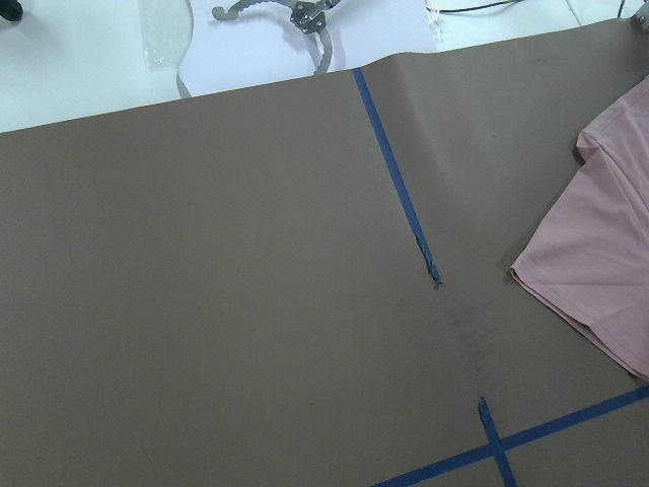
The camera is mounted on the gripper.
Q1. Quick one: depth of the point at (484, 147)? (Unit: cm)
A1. It's 50.2 cm away.

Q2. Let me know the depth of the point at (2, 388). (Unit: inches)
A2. The point at (2, 388) sits about 15.1 in away.

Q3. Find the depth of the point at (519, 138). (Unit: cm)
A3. It's roughly 51.1 cm from the lens.

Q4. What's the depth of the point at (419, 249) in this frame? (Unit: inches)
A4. Maybe 18.0 in.

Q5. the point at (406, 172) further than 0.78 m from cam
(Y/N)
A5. N.

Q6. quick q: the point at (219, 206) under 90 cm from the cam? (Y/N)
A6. Y.

